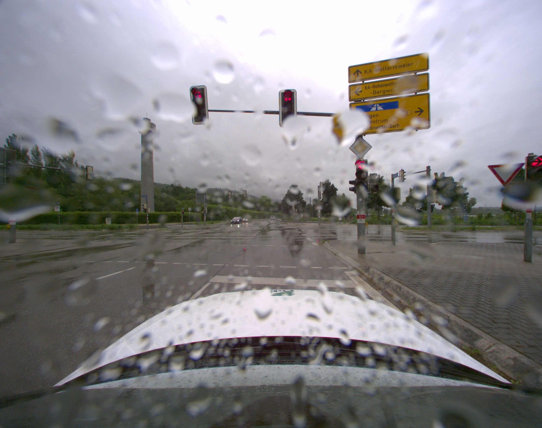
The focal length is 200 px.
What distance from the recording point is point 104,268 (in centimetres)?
604

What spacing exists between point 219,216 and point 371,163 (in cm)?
4638

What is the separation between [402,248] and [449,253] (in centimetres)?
158

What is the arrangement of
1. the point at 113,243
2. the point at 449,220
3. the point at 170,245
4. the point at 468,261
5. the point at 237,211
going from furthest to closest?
the point at 237,211 → the point at 449,220 → the point at 113,243 → the point at 170,245 → the point at 468,261

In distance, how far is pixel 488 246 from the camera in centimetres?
867

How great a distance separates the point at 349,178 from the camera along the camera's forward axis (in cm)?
778

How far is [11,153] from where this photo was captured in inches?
522

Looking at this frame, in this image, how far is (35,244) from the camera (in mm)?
11995

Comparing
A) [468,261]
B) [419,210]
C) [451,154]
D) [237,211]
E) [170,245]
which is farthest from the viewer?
[237,211]

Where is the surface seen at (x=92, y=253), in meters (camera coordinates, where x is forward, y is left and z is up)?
(8.69, 7.81, -1.74)

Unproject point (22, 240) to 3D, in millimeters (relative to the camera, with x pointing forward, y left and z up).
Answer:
(15069, 18751, -2029)

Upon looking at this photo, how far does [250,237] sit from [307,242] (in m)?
4.61

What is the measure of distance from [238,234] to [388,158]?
38.6 feet

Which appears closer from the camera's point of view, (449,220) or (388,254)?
(388,254)

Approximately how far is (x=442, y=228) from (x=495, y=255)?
11751 millimetres

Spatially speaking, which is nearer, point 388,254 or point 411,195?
point 388,254

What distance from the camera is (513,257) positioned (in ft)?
21.9

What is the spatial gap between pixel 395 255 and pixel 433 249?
108 inches

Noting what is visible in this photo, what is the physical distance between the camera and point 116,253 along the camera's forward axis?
8.57 metres

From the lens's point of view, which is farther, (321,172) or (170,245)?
(170,245)

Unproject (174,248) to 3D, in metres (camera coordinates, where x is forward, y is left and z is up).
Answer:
(9.60, 4.77, -1.65)

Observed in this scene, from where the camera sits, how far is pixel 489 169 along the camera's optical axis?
6807mm

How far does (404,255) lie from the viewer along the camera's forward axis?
706 centimetres
